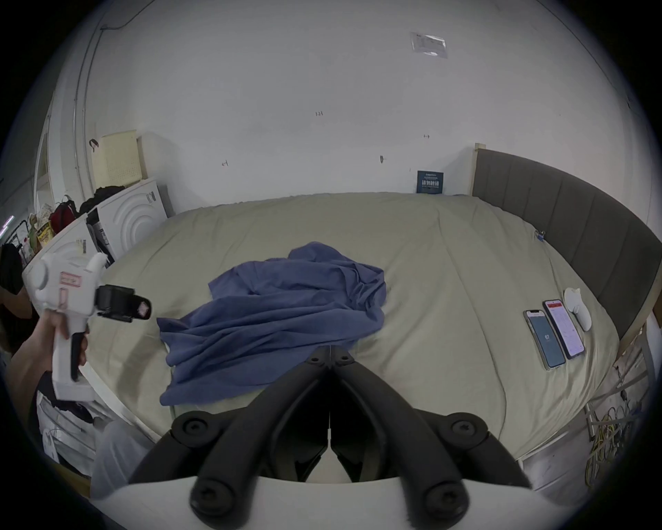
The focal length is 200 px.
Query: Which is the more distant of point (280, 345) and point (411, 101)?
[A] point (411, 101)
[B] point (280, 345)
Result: A
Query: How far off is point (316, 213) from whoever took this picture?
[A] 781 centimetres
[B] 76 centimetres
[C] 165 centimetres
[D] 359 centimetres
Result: B
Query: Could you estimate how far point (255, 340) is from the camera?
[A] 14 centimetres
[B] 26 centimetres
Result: B
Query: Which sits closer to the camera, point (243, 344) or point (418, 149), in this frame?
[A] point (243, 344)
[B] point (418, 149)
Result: A
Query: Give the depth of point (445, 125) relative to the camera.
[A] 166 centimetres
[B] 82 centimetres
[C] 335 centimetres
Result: B
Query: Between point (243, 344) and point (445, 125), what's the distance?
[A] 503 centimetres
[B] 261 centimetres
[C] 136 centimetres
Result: C
